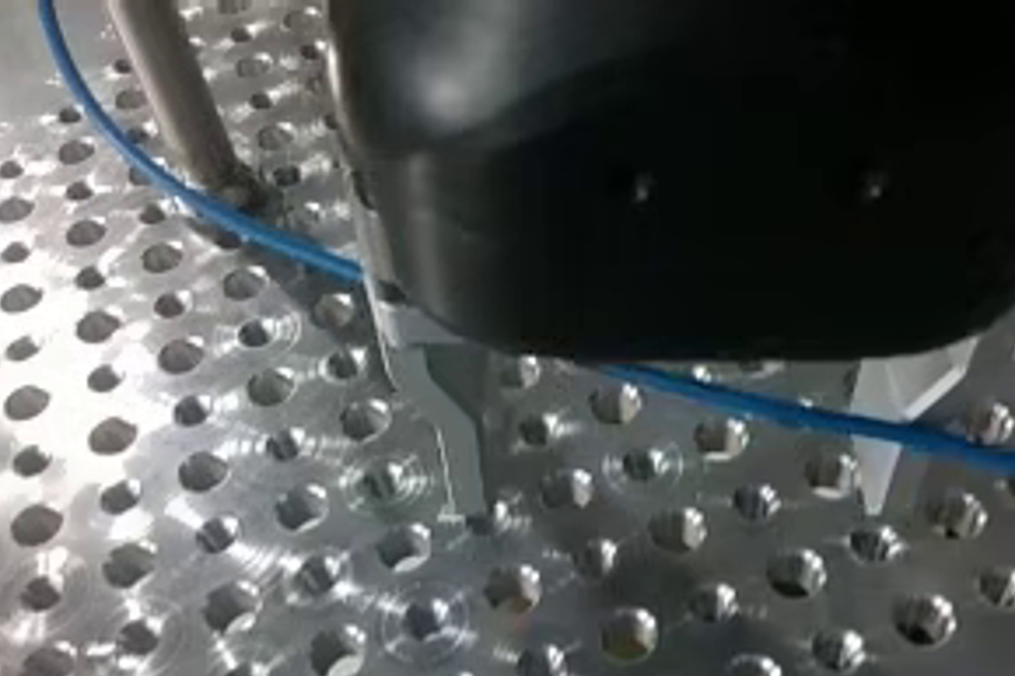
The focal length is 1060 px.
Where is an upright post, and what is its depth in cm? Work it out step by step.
Location: (176, 96)
Edges: (156, 111), (207, 88)
Span in the image = √((207 - 156)² + (111 - 88)²) = 56 px
Real span ≈ 1.0 cm
Distance from the camera = focal length × real span / span in the image = 1060 × 1.0 / 56 = 18.9 cm
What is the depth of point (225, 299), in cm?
21.1
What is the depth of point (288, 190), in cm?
22.8
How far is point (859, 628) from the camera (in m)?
0.16
